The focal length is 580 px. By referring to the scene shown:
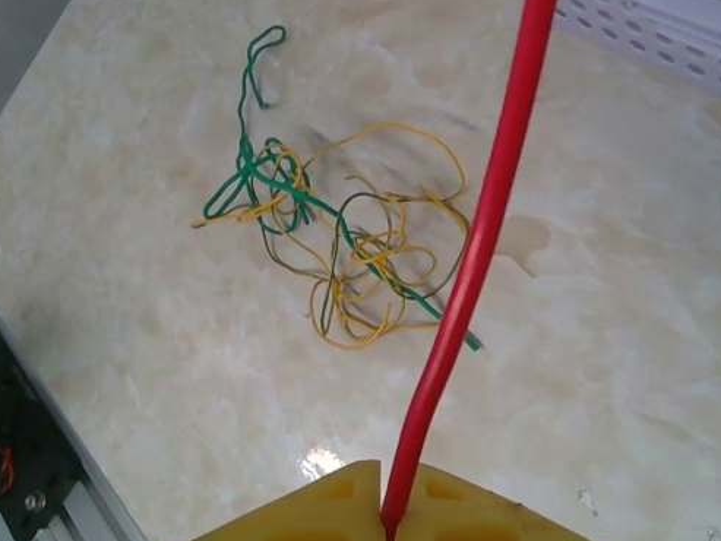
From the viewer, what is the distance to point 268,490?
0.327 meters

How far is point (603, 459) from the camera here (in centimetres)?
24.7

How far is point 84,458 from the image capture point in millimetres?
407

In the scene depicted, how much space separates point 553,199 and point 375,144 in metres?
0.116

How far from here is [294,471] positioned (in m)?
0.322

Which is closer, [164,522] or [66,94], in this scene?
[164,522]

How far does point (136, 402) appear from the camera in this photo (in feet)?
1.292

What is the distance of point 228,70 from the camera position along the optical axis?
43.1cm

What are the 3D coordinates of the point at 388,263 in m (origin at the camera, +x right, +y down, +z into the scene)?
(0.016, -0.004, 0.324)

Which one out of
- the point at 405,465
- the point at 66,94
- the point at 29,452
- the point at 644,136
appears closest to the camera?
the point at 405,465

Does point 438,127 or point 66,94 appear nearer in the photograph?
point 438,127

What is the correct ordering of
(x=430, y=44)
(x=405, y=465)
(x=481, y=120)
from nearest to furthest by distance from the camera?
(x=405, y=465) → (x=481, y=120) → (x=430, y=44)

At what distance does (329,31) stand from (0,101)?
1.436ft

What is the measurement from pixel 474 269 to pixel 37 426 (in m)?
0.453

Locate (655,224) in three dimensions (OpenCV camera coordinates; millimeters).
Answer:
(137, -21, 260)

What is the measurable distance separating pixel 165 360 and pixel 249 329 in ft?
0.234

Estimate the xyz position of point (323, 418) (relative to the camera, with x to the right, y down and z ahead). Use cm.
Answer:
(-2.0, 8.3, 32.0)

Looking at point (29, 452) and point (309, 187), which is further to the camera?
point (29, 452)

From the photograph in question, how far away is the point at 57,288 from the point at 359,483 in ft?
1.485

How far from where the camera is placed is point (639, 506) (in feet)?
0.773

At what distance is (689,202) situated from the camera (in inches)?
10.05

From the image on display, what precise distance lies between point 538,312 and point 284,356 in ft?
0.496

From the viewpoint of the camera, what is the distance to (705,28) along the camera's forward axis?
0.194m
